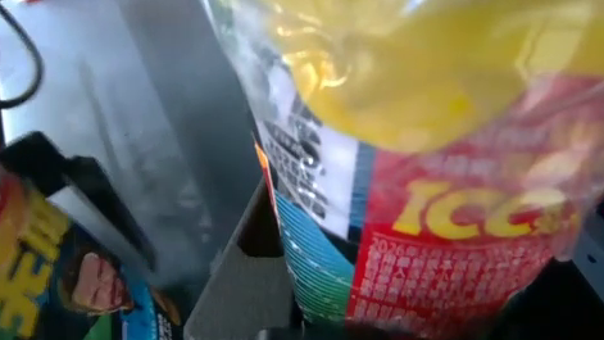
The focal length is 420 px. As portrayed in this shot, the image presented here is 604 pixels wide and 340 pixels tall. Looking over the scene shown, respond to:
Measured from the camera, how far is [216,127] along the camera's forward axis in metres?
0.344

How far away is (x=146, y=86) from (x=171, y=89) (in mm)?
23

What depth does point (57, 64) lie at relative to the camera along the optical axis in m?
0.407

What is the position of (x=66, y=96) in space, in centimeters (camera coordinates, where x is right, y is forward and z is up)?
(-20.5, 38.1, 6.5)

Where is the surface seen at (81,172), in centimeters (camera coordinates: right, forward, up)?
(-11.7, 23.4, -0.1)

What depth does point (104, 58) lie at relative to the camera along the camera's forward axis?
40.7cm

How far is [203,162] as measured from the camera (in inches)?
12.87

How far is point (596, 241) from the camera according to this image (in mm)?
202

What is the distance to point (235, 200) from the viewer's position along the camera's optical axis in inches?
11.98

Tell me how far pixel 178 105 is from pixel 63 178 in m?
0.144

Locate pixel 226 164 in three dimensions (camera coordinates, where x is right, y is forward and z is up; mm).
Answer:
(-56, 323, 4)

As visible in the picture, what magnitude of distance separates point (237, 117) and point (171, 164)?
6.4cm

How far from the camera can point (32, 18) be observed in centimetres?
45.3

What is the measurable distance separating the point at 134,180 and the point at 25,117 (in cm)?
12.9

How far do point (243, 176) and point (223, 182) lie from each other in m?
0.015

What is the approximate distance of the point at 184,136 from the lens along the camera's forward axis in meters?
0.343

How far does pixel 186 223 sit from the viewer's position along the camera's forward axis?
0.299 metres
